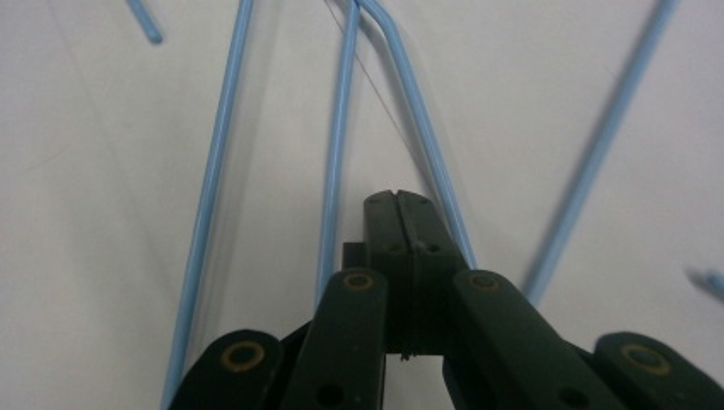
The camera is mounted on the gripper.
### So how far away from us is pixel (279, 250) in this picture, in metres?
0.124 m.

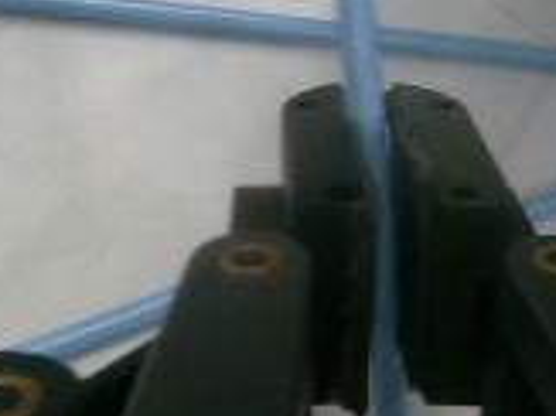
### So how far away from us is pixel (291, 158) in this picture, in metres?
0.093 m.

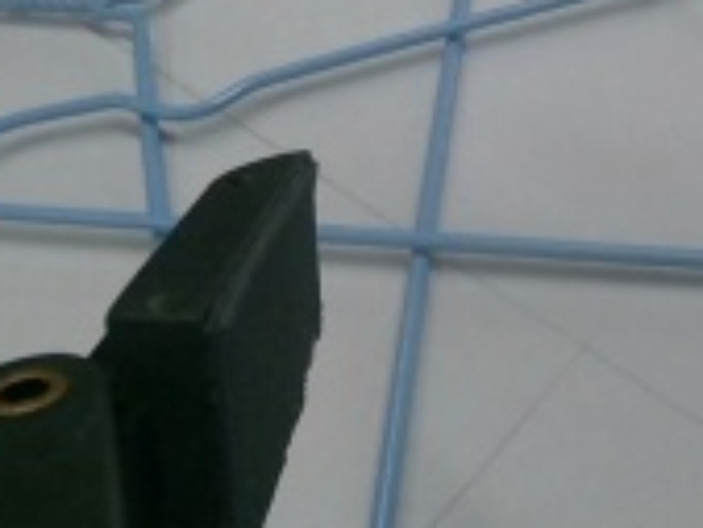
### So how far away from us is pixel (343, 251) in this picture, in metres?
0.220 m.

